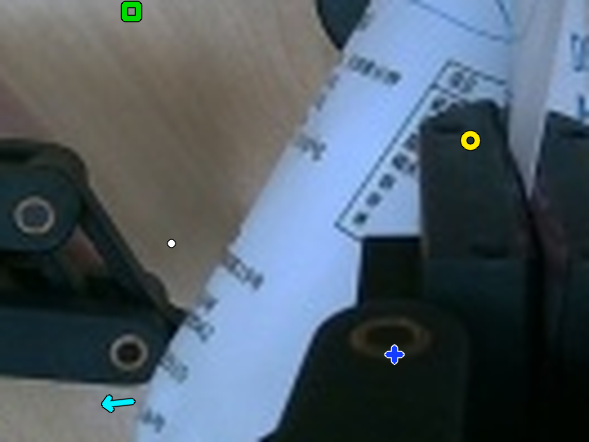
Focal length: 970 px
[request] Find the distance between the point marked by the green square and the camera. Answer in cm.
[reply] ~25.8 centimeters.
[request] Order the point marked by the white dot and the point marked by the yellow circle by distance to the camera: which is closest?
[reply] The point marked by the yellow circle.
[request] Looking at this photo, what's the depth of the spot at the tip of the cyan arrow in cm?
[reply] ~27.8 centimeters.
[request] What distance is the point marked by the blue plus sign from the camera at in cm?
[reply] ~7.2 centimeters.
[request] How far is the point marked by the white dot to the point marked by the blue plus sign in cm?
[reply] ~19.9 centimeters.
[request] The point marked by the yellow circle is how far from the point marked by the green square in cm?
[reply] ~17.0 centimeters.
